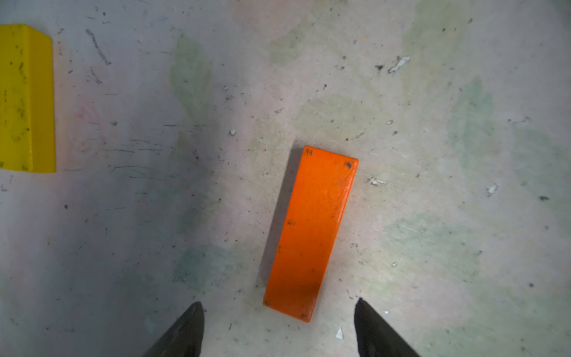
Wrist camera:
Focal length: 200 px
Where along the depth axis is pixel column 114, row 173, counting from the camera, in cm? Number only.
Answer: 13.6
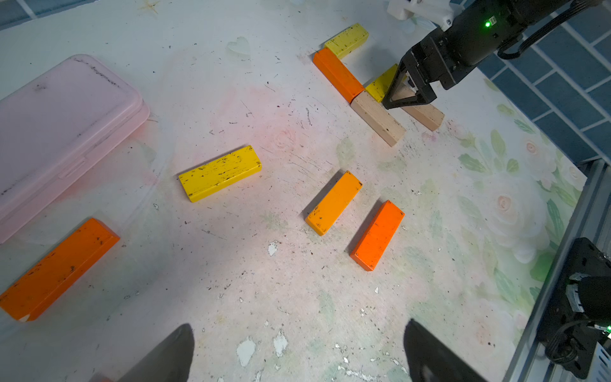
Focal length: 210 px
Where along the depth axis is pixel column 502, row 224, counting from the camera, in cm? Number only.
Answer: 33.2
